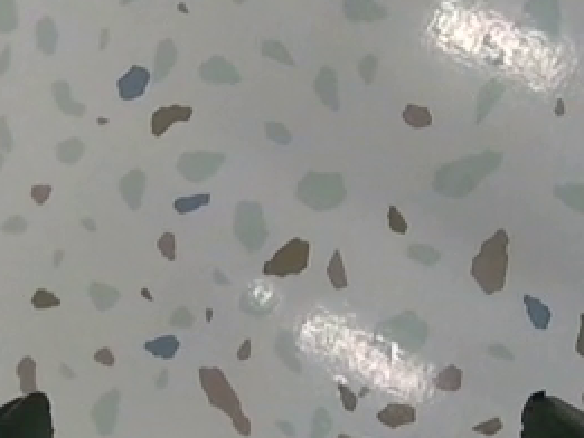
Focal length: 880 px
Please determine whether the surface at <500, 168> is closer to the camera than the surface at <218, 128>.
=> Yes.
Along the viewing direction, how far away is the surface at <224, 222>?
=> 33.2 centimeters.
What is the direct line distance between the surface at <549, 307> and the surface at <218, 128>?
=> 13.7 centimeters.
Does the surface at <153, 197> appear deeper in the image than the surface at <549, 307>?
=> Yes.
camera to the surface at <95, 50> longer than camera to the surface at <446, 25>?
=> Yes.
